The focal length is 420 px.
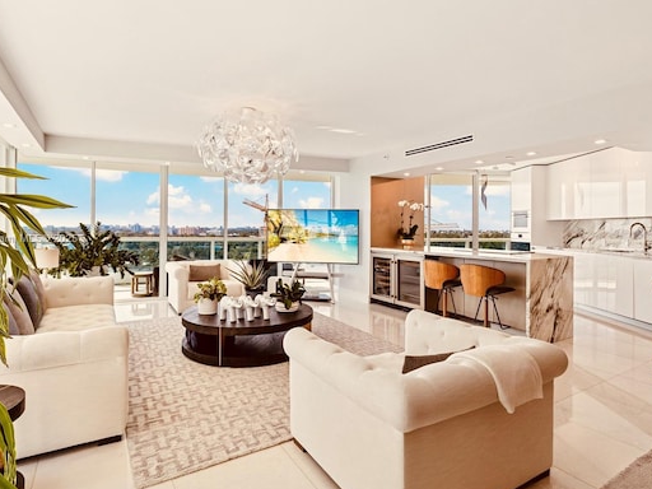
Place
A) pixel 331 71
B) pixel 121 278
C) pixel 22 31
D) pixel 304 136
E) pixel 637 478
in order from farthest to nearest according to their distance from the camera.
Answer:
pixel 121 278, pixel 304 136, pixel 331 71, pixel 22 31, pixel 637 478

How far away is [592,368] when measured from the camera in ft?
12.6

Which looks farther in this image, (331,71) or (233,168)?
(233,168)

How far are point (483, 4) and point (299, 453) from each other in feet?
8.98

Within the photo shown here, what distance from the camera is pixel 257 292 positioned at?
527 centimetres

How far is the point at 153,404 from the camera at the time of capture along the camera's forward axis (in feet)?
9.79

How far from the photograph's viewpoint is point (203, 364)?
12.5 ft

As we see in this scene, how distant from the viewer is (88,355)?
2.33 meters

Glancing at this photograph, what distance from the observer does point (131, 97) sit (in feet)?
13.2

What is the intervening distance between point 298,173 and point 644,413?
6.39 m

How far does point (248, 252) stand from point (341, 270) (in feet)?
5.89

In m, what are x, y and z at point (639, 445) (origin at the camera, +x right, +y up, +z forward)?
(1.85, -1.18, 2.48)

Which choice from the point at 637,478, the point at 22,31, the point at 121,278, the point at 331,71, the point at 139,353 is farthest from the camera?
the point at 121,278

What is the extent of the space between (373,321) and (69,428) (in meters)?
4.05

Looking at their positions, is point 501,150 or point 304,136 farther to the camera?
point 304,136

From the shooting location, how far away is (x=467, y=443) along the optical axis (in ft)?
5.73

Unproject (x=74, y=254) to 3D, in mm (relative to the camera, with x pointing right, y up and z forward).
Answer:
(-3774, -141, 6195)

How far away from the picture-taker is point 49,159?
21.5 feet

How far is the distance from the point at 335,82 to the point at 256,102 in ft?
2.98

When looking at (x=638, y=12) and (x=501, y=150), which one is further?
(x=501, y=150)

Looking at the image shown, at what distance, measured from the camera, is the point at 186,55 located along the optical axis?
3.02m

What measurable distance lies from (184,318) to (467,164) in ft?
13.5

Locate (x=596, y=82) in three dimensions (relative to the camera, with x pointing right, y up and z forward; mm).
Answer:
(2298, 1382, 3541)
